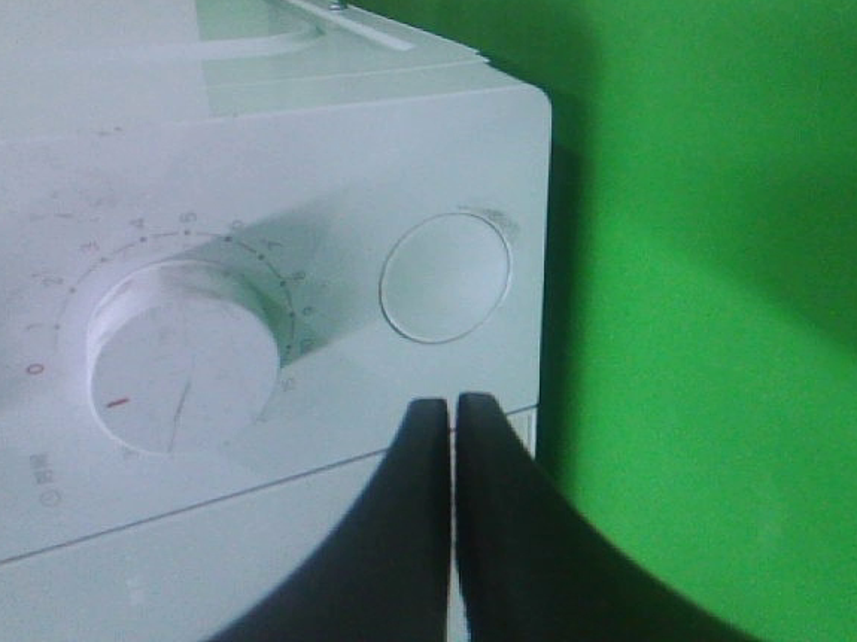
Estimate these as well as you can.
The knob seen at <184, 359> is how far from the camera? 14.8 cm
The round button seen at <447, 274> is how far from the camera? 18.3 cm
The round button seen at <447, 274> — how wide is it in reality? 3.5 cm
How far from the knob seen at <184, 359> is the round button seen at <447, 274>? 6.5 cm
